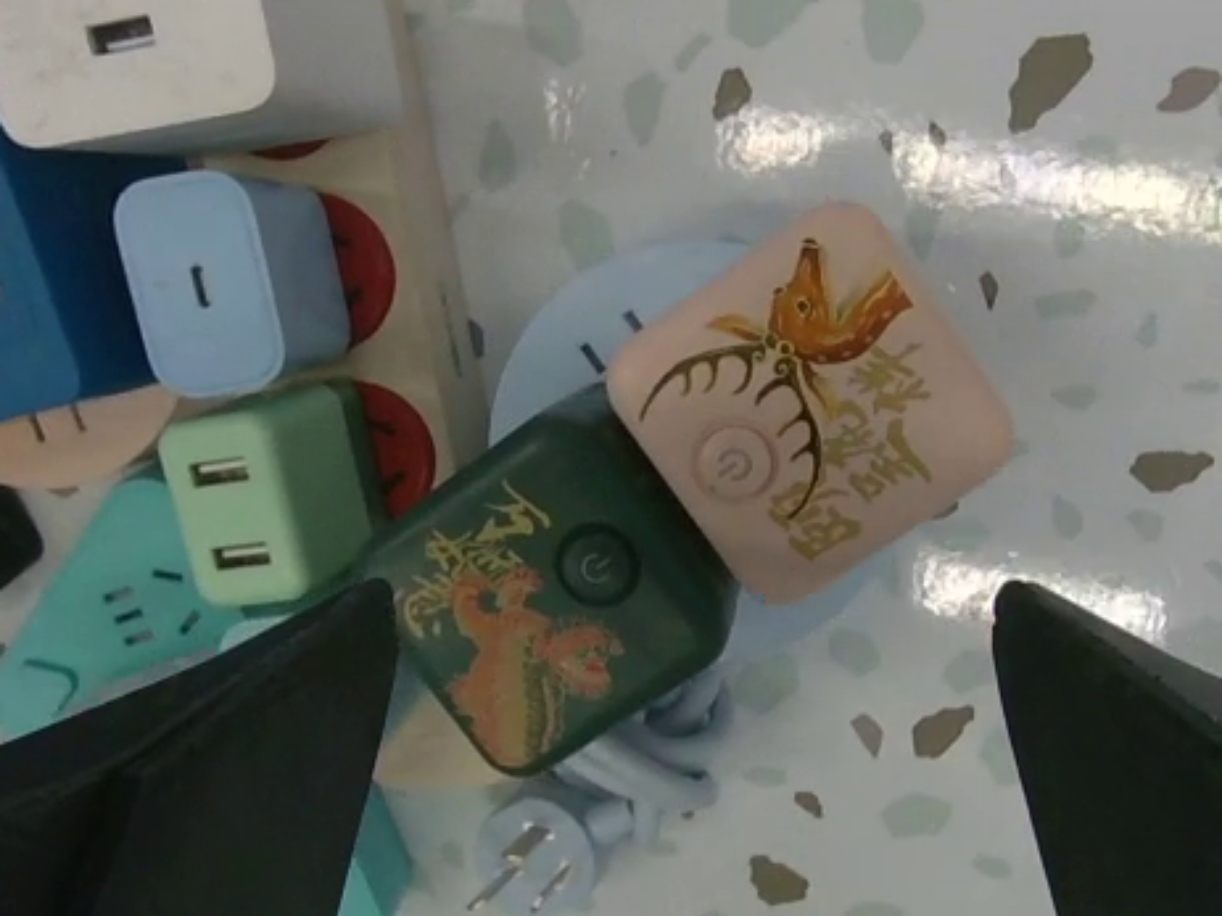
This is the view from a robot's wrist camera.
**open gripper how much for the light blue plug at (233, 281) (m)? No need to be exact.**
Probably around 0.05 meters.

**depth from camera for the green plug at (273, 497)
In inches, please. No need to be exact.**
Its depth is about 8 inches.

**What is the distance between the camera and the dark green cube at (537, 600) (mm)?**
191 millimeters from the camera.

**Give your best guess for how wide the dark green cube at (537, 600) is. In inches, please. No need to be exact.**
Best guess: 2 inches.

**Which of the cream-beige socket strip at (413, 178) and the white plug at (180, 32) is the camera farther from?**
The farther one is the cream-beige socket strip.

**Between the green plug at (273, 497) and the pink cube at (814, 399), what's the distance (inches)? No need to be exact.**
Somewhere around 4 inches.

